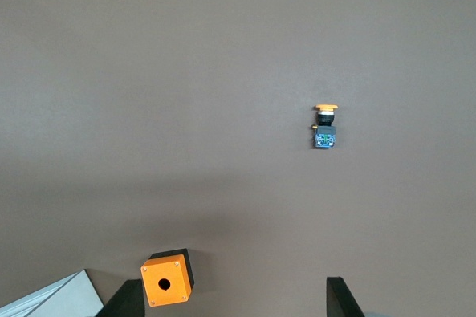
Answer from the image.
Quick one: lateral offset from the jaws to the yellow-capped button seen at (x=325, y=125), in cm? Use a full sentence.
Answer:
The left-right offset of the yellow-capped button seen at (x=325, y=125) with respect to the end effector is 13.9 cm right.
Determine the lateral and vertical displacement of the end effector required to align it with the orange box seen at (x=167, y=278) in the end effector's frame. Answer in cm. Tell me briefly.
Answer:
It's 14.2 cm left and 17.4 cm down.
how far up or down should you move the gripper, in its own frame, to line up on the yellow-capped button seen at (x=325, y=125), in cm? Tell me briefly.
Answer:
Move the gripper 9.4 cm up.
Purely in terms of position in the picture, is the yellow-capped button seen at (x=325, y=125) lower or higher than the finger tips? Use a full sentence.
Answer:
In the picture, the yellow-capped button seen at (x=325, y=125) appears higher than the finger tips.
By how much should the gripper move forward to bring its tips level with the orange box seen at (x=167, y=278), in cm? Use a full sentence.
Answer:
Depth-wise, along the approach, the orange box seen at (x=167, y=278) lies in front of the fingers by 36.8 cm.
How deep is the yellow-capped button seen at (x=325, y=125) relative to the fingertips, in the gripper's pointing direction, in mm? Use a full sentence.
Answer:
Projected onto the approach axis, the distance from the fingertips to the yellow-capped button seen at (x=325, y=125) comes to 400 mm.
